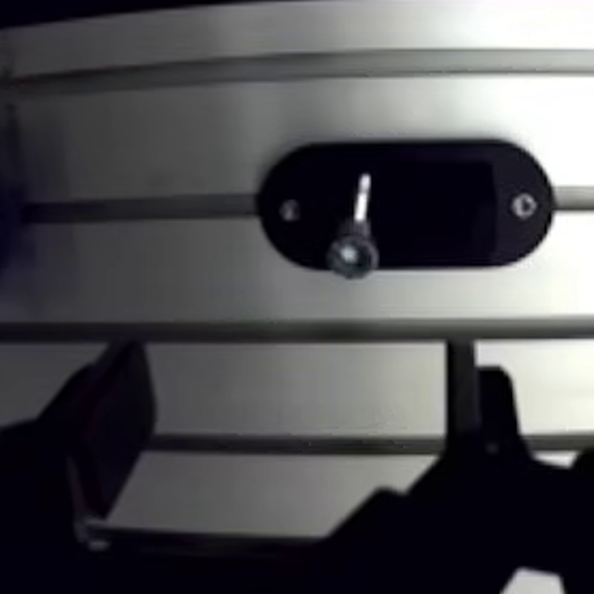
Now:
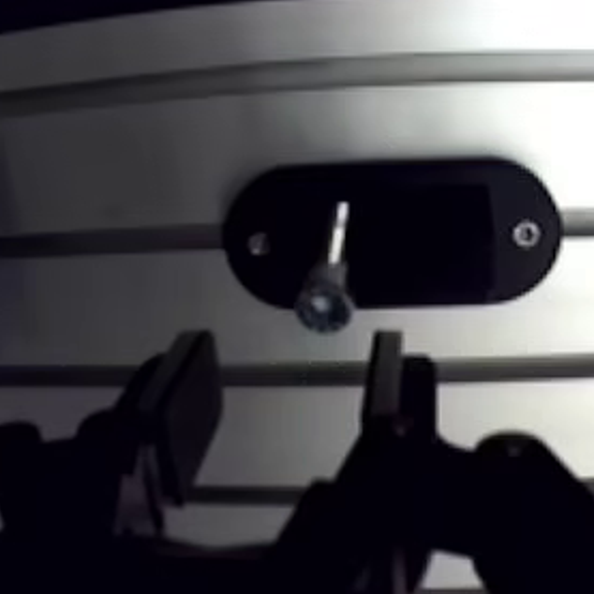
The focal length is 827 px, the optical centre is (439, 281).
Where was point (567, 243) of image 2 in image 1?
[558, 216]
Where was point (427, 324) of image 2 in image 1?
[435, 285]
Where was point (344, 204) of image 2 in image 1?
[367, 175]
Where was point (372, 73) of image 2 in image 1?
[392, 65]
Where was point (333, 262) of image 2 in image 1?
[359, 221]
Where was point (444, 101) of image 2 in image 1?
[455, 90]
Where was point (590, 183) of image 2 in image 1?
[578, 162]
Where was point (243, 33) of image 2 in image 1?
[279, 27]
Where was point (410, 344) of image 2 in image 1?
[419, 304]
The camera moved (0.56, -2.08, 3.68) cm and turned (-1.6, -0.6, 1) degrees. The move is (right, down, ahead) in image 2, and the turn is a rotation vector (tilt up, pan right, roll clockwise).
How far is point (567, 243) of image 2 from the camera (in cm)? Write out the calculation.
Match in image 1: (558, 216)
Lens distortion: small
Without the rotation = (558, 216) rotated by (1.6, 0.6, -1) degrees = (566, 190)
Shift in y = 190 - 243 = -53 px
Pixels from centre = 190 - 281 = -91 px
Depth = (focal length · move down - pixels from centre · move ahead) / shift = (827 · (-2.08) - (-91) · 3.68) / (-53) = (-1720.16 - (-334.88)) / (-53) = -1385.28 / (-53) = 26.1 cm
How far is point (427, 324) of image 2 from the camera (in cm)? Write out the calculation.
Match in image 1: (435, 285)
Lens distortion: small
Without the rotation = (435, 285) rotated by (1.6, 0.6, -1) degrees = (444, 262)
Shift in y = 262 - 324 = -62 px
Pixels from centre = 262 - 281 = -19 px
Depth = (focal length · move down - pixels from centre · move ahead) / shift = (827 · (-2.08) - (-19) · 3.68) / (-62) = (-1720.16 - (-69.92)) / (-62) = -1650.24 / (-62) = 26.6 cm
